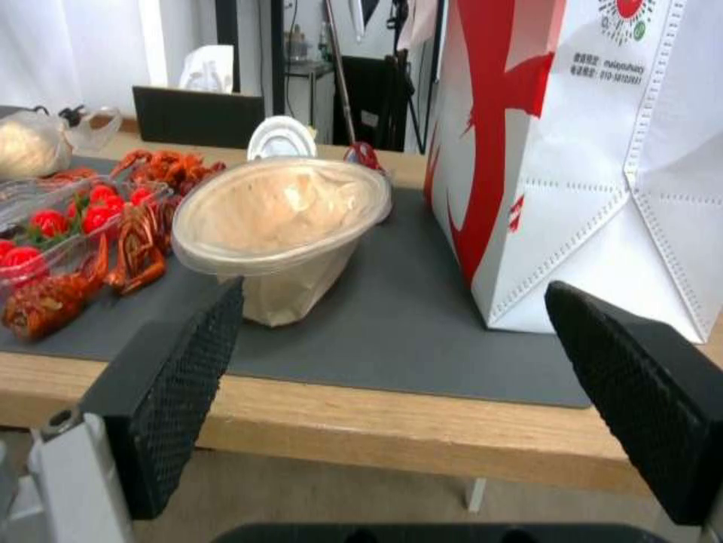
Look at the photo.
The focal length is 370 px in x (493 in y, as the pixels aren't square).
**Which has more distance from the camera: the point at column 449, row 233 or the point at column 184, row 406?**
The point at column 449, row 233

**Roughly how far is the round lidded tan bowl at column 283, row 219 from the point at column 184, row 406 in the actual scene in centimeters?**
Around 28.4 cm

**Under 9 cm from the camera, the point at column 331, row 451? (yes/no)**
No

